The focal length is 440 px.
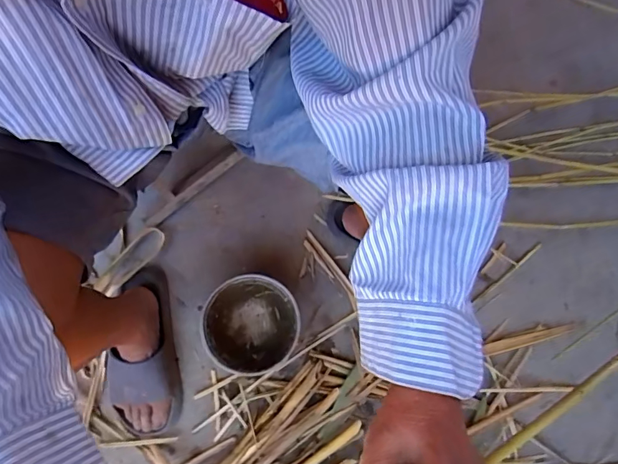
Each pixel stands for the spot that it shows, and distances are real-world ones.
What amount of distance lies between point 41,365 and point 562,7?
1.22m

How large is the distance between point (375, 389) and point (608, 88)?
32.34 inches

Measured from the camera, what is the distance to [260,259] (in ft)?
2.70

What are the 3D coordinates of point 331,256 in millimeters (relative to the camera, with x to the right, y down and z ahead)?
(42, 45, 836)

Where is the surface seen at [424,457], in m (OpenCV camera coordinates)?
(0.069, 0.134, 0.261)

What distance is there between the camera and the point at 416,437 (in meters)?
0.27

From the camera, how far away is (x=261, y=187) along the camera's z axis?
0.86 meters

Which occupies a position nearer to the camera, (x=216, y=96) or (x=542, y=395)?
(x=216, y=96)

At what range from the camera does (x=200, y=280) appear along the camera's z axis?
31.70 inches

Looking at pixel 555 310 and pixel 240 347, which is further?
pixel 555 310

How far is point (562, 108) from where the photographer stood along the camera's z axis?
98.1 centimetres

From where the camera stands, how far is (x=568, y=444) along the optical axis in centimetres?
78.3

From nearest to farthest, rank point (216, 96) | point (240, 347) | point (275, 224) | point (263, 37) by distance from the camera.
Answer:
point (263, 37), point (216, 96), point (240, 347), point (275, 224)

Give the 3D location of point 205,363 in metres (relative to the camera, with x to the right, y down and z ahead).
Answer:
(-0.181, 0.230, 0.769)

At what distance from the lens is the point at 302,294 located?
0.82 meters

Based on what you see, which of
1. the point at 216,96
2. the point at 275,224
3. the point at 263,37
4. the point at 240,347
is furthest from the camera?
the point at 275,224

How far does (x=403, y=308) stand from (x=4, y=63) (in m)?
0.28

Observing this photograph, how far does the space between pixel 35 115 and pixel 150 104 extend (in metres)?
0.09

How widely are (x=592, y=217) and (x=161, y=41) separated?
35.71 inches

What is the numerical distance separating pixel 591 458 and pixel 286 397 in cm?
55.9

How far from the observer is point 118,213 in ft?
1.72

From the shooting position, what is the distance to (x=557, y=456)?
78.2 centimetres

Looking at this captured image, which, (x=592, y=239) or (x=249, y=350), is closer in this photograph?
(x=249, y=350)
